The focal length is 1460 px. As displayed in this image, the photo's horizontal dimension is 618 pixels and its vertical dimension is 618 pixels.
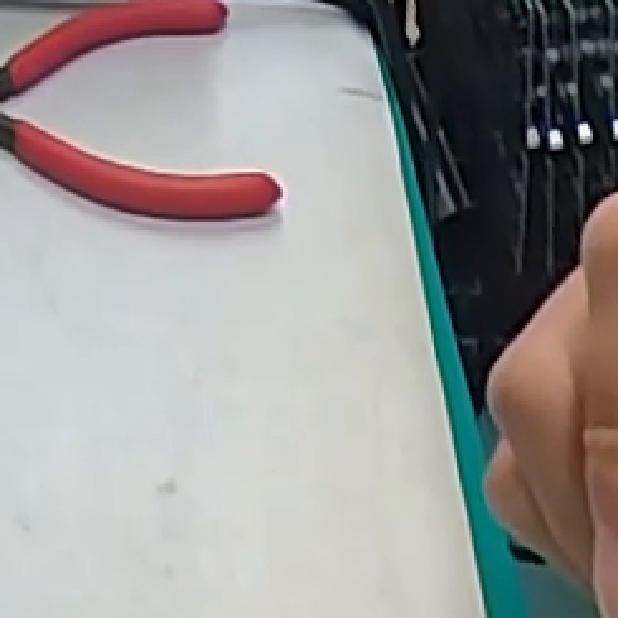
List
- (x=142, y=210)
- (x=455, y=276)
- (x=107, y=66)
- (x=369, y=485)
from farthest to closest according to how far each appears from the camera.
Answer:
(x=455, y=276)
(x=107, y=66)
(x=142, y=210)
(x=369, y=485)

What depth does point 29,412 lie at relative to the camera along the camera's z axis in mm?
304

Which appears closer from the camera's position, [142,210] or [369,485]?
[369,485]

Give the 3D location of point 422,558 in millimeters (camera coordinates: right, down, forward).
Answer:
(22, 49, 291)

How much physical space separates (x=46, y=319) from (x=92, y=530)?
0.06 meters

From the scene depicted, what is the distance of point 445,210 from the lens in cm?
73.4

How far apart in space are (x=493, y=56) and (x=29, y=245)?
378 millimetres

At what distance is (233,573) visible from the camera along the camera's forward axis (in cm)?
28.3

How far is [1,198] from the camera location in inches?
13.93

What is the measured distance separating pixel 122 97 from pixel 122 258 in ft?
0.20

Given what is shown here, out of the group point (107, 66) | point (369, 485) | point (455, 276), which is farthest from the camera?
point (455, 276)

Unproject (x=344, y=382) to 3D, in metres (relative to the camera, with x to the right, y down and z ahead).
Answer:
(0.008, 0.016, 0.325)

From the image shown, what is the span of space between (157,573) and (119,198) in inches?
4.34

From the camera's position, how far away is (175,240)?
1.155 feet

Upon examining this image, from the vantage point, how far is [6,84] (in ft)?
1.25

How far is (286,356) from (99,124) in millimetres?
86

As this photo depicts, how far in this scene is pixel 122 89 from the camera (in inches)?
15.31

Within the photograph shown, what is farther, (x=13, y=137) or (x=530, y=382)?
(x=13, y=137)

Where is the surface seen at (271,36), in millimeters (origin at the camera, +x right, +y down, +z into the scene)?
(-11, -79, 419)

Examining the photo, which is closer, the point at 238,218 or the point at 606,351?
the point at 606,351

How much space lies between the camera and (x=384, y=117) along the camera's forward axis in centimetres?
40.5

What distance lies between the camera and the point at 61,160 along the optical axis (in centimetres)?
35.9

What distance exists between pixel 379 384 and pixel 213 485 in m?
0.05
